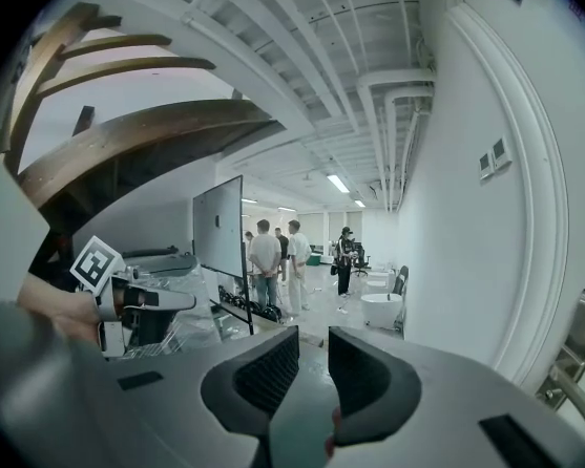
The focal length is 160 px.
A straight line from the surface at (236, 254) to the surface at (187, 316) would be 72 centimetres long.
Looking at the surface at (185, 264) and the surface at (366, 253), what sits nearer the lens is the surface at (185, 264).
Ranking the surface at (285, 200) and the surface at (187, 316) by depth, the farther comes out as the surface at (285, 200).
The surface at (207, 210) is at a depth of 184 centimetres.
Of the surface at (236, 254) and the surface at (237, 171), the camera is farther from the surface at (237, 171).
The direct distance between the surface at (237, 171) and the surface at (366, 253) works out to 377 centimetres.
